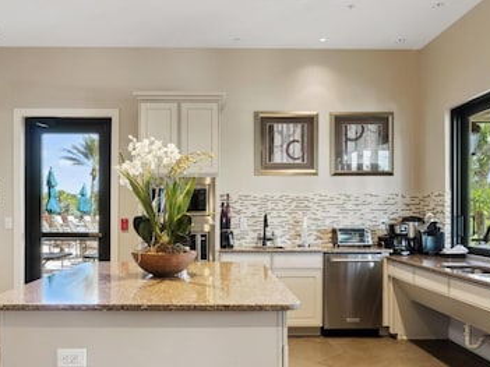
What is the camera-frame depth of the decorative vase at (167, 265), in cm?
238.1
